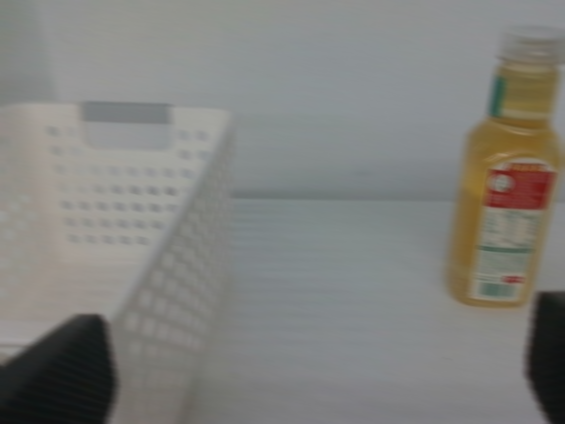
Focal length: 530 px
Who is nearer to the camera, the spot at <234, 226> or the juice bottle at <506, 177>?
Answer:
Looking at the spot at <234, 226> and the juice bottle at <506, 177>, the camera sits closer to the juice bottle at <506, 177>.
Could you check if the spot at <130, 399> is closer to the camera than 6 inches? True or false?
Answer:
false
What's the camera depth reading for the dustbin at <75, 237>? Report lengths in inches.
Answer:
In this image, the depth of the dustbin at <75, 237> is roughly 18.1 inches.
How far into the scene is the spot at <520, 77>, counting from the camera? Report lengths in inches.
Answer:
From the viewpoint of this photo, the spot at <520, 77> is 13.2 inches away.
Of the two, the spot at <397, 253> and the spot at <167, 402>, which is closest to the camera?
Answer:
Of the spot at <397, 253> and the spot at <167, 402>, the one in front from the camera's view is the spot at <167, 402>.
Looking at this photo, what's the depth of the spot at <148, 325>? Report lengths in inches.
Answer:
In camera coordinates, the spot at <148, 325> has a depth of 9.2 inches.
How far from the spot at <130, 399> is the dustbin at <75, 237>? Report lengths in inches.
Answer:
In the real scene, the dustbin at <75, 237> and the spot at <130, 399> are separated by 10.5 inches, point to point.
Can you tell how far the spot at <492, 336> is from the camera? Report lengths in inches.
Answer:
Relative to the camera, the spot at <492, 336> sits at a depth of 15.2 inches.
